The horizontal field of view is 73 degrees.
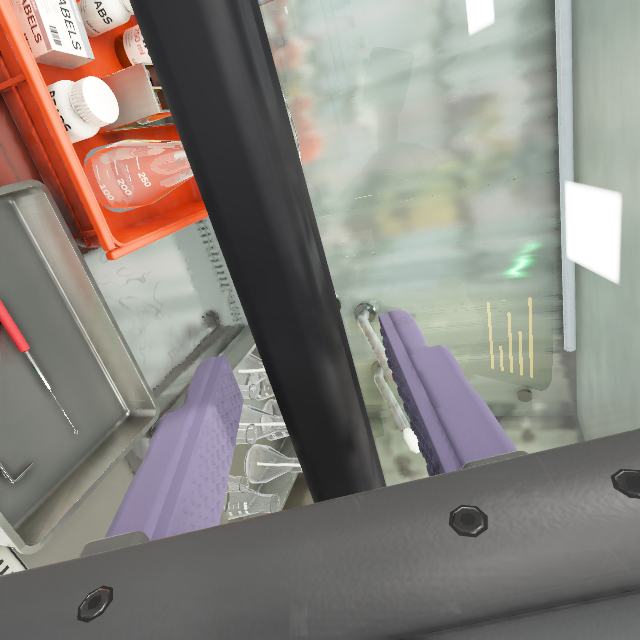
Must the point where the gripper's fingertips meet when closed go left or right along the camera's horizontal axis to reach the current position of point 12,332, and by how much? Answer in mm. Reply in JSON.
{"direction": "left", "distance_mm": 307}

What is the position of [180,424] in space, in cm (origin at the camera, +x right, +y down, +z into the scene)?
(-3.7, 2.8, 11.5)

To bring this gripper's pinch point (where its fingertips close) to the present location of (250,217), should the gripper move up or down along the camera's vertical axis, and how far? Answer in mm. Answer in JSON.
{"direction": "up", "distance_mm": 42}

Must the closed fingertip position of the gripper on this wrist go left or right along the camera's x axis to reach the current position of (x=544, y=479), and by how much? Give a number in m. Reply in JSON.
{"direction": "right", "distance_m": 0.034}

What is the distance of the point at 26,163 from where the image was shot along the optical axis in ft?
1.581

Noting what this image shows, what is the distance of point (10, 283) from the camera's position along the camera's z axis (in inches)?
17.75

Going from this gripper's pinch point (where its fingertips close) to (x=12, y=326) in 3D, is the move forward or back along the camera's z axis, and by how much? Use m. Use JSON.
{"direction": "forward", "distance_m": 0.286}

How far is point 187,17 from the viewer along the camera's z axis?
3.93 inches

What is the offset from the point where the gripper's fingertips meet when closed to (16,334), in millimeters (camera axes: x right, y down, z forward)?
(-304, 1, 289)

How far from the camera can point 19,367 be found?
1.481ft

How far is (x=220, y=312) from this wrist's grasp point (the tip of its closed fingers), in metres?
0.669

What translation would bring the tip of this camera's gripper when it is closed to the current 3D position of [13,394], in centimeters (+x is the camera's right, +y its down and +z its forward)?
(-30.9, 6.3, 29.1)

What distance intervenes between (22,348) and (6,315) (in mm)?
37

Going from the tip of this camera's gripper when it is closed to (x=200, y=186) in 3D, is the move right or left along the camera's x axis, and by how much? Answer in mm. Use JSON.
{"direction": "left", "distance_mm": 29}

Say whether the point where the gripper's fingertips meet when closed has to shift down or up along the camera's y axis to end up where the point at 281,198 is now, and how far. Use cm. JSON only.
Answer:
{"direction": "up", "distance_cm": 4.7}

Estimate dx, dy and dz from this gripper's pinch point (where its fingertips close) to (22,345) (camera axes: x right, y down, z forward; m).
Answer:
(-0.302, 0.013, 0.294)

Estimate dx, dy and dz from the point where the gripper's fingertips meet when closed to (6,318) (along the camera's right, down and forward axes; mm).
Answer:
(-309, -15, 282)

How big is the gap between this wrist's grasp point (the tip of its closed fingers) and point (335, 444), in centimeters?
3.2
